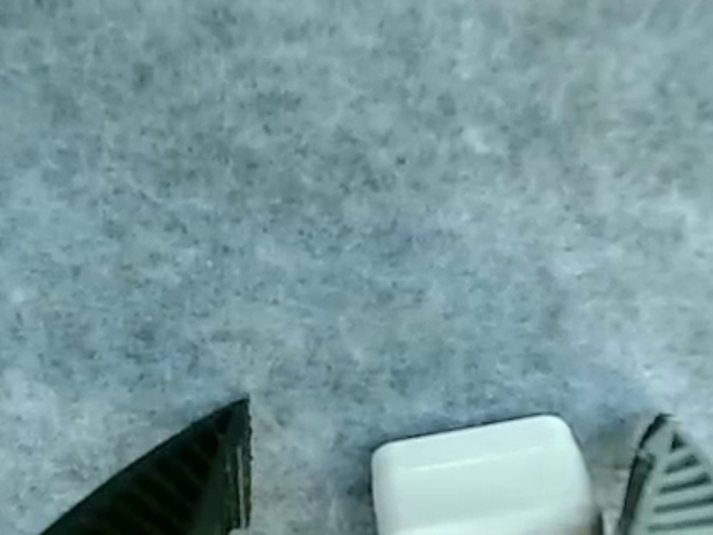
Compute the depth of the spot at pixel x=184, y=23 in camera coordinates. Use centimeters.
9.4 cm.
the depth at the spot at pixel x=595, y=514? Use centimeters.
10.8 cm.
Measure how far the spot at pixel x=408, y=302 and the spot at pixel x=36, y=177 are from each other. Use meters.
0.052 m.
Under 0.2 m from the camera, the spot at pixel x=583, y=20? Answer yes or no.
Yes.
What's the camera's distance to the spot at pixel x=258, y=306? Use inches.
4.3 in.
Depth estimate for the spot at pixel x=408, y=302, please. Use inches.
4.4 in.
